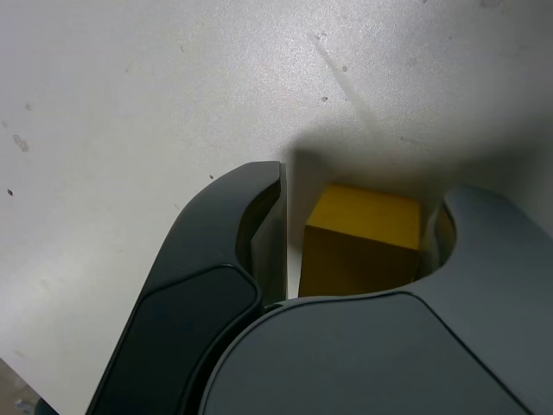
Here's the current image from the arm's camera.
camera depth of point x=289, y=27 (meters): 0.127
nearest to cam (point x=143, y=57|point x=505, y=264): point x=505, y=264
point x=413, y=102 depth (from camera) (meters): 0.123
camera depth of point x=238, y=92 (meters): 0.145
